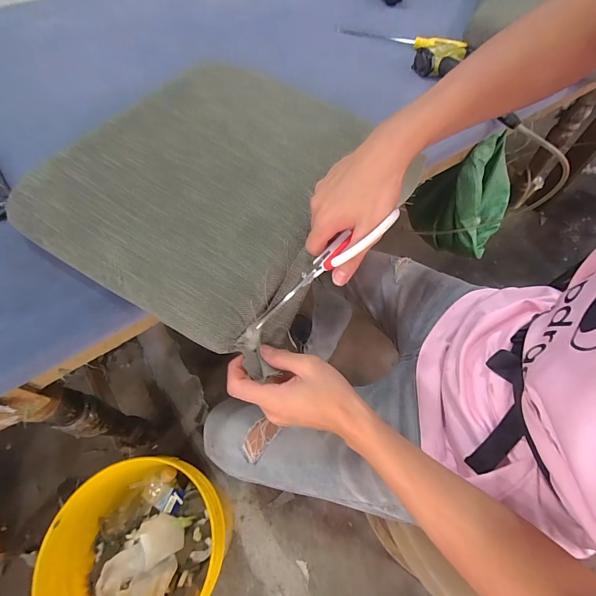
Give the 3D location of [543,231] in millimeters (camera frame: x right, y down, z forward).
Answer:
(1065, -290, 1412)

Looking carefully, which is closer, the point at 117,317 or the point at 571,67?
the point at 571,67

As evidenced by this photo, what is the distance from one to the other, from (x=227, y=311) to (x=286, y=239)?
0.396 feet

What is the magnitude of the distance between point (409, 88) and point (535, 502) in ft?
2.45

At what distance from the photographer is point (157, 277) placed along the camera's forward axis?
367 millimetres

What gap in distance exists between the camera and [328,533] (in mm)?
912

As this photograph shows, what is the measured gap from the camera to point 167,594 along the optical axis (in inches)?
27.17

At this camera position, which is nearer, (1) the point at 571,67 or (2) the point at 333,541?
(1) the point at 571,67

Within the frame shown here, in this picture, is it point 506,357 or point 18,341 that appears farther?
point 18,341

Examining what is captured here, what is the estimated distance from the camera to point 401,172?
0.30 m

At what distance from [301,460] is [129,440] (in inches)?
24.42

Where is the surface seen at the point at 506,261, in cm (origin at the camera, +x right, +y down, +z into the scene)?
(88.6, -15.4, 138.4)

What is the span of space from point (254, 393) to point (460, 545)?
227 millimetres

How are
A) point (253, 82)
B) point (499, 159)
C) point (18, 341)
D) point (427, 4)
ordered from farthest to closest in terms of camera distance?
point (427, 4) > point (499, 159) > point (253, 82) > point (18, 341)

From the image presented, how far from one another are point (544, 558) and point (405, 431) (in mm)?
186

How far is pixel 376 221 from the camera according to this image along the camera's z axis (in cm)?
32.0

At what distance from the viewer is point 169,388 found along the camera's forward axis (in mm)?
1130

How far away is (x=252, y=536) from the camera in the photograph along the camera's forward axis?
90.2 centimetres

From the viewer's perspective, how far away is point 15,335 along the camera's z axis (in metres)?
0.40

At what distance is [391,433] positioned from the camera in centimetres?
33.1

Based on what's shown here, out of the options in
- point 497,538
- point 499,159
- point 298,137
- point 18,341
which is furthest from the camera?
point 499,159

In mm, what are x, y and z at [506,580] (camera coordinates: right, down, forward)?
(169, 228, 262)

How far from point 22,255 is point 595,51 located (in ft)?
2.26
